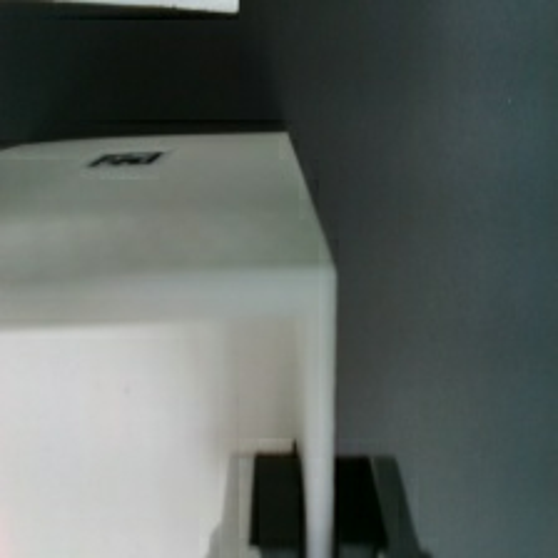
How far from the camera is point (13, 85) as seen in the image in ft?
0.539

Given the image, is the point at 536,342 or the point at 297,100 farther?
the point at 536,342

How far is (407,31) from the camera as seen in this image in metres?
0.170

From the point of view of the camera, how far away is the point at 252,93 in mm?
170

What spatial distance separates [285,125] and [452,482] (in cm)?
13.6

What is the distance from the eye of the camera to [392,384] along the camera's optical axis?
195mm

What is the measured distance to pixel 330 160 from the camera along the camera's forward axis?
0.579 ft

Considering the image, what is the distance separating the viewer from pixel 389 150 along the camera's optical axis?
0.581 feet

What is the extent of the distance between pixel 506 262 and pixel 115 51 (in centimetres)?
18.5

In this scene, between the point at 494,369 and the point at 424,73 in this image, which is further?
the point at 494,369

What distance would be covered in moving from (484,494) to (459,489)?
14mm

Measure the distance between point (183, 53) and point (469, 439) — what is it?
0.175 metres

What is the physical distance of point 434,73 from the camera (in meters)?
0.173

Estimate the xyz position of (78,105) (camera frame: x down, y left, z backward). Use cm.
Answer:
(-4.0, 8.6, -16.7)

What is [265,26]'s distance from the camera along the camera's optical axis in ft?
0.546

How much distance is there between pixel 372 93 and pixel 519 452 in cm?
13.2

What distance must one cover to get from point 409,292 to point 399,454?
0.049m

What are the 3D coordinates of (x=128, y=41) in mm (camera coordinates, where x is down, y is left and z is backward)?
(-55, 64, -164)

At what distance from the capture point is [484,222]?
0.185m

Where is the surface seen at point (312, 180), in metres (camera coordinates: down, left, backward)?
(-0.024, -0.013, -0.177)
